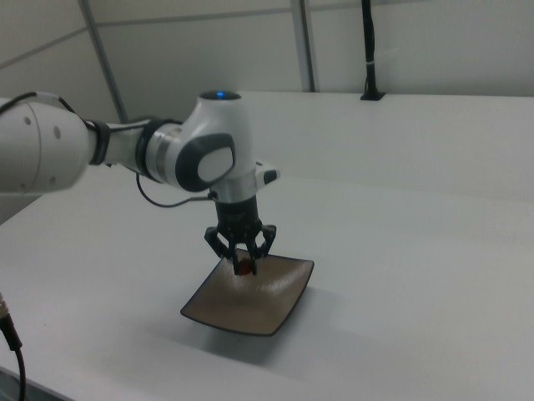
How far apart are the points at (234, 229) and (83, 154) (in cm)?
37.7
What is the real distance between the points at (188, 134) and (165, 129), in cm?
5.0
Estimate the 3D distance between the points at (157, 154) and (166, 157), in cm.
2.1
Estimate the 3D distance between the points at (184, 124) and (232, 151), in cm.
8.4
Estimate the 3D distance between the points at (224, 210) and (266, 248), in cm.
11.9
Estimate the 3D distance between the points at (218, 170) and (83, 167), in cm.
22.0
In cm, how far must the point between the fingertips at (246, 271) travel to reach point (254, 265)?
3.3
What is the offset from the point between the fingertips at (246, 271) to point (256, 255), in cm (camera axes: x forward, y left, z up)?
-3.7, -2.0, 3.7
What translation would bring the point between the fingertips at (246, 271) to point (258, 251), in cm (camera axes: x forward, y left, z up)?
-3.5, -2.3, 4.3
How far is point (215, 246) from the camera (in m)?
0.949
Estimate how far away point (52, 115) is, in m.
0.578
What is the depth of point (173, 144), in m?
0.748
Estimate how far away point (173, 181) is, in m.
0.761
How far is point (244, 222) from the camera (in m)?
0.891
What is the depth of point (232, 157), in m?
0.792
